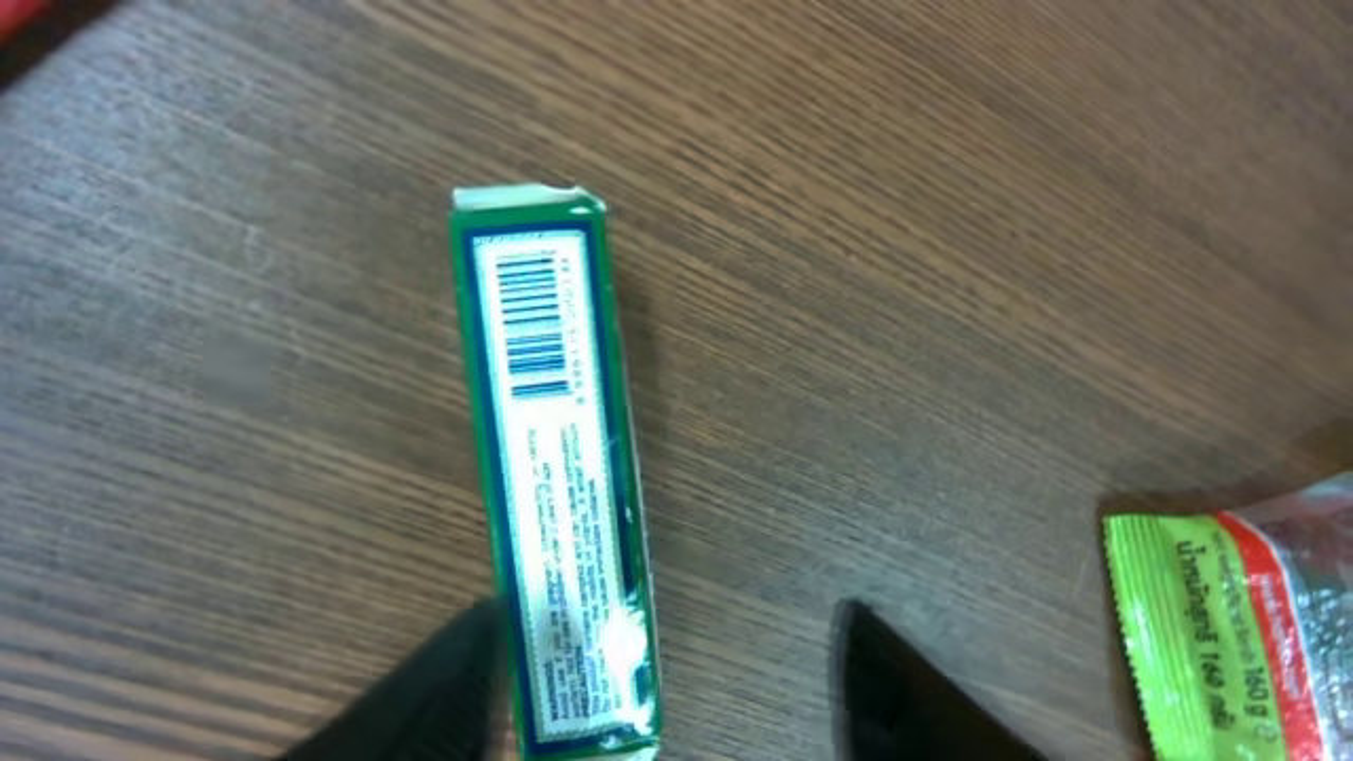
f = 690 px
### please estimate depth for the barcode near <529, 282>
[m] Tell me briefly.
The depth of the barcode near <529, 282> is 0.109 m.

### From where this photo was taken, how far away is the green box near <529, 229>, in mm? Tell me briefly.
In camera coordinates, the green box near <529, 229> has a depth of 109 mm.

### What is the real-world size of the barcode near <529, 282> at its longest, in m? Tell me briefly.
The longest measurement of the barcode near <529, 282> is around 0.023 m.

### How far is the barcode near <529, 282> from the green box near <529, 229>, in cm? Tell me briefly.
The distance from the barcode near <529, 282> to the green box near <529, 229> is 0.8 cm.

